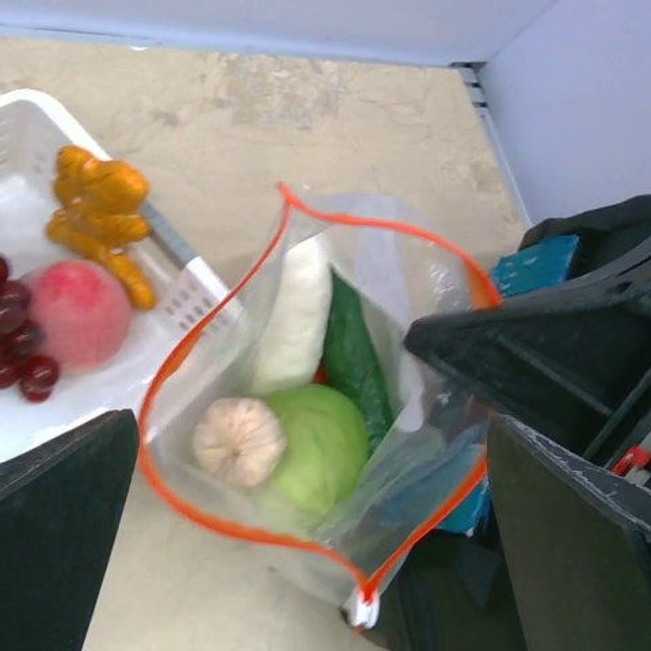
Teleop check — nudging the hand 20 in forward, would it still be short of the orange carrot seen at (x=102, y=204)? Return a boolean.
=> False
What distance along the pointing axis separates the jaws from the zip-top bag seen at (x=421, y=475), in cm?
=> Around 4.6 cm.
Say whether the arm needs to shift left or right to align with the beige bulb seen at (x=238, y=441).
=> Left.
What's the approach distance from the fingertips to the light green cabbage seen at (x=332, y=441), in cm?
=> Around 10.3 cm.
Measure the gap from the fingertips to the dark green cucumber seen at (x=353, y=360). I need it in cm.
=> Around 27.6 cm.
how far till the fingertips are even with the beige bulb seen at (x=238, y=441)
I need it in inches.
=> Around 3.1 in.
